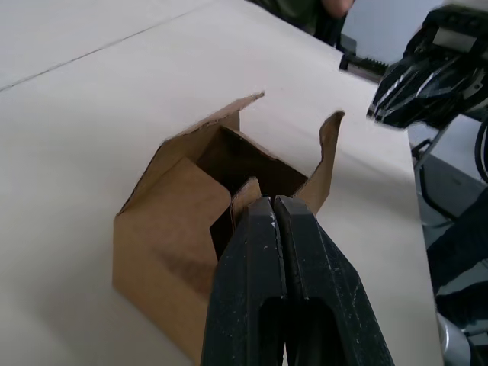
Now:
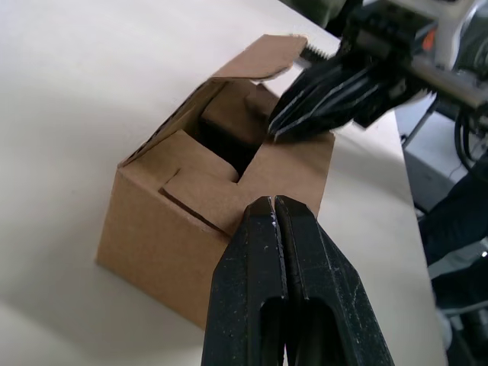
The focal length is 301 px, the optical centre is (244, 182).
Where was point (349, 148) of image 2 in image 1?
[355, 168]
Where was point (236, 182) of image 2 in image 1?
hidden
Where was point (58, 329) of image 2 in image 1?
out of view
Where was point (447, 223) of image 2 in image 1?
[476, 231]
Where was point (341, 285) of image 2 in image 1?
on the gripper
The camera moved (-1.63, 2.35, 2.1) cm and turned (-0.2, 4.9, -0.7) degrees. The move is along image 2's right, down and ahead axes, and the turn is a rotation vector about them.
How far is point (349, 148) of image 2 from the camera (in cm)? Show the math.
Match in image 1: (355, 168)
Lens distortion: small
Without the rotation = (355, 168) rotated by (0.2, -4.9, 0.7) degrees = (327, 169)
Disparity in x = 327 - 349 = -22 px
Pixels from centre = 327 - 244 = 83 px
Depth = (focal length * move right - pixels from centre * move ahead) / disparity = (301 * (-1.63) - 83 * 2.1) / (-22) = (-490.63 - 174.3) / (-22) = -664.93 / (-22) = 30.2 cm
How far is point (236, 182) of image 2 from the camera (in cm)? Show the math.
Match in image 1: hidden, so can't triangulate
Depth: about 11.3 cm
